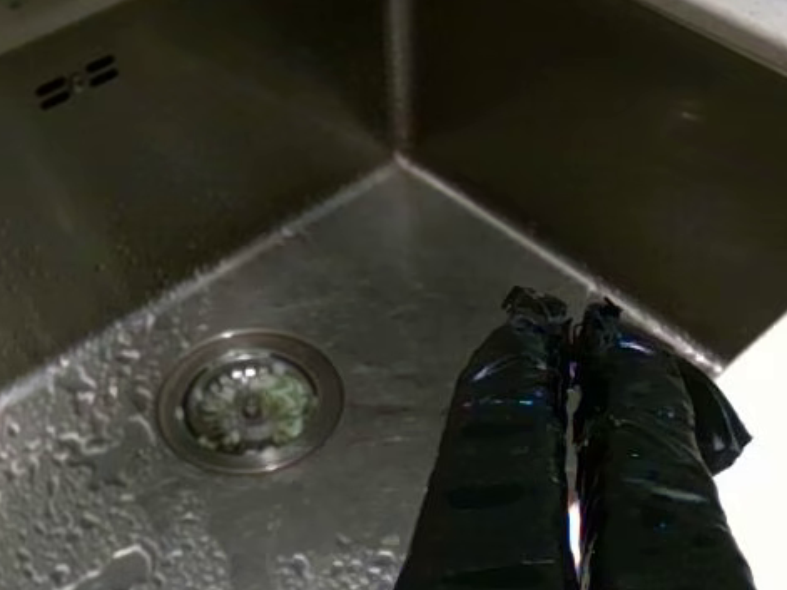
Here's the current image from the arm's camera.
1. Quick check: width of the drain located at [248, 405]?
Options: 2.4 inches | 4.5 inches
4.5 inches
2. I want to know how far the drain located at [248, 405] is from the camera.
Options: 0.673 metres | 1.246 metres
0.673 metres
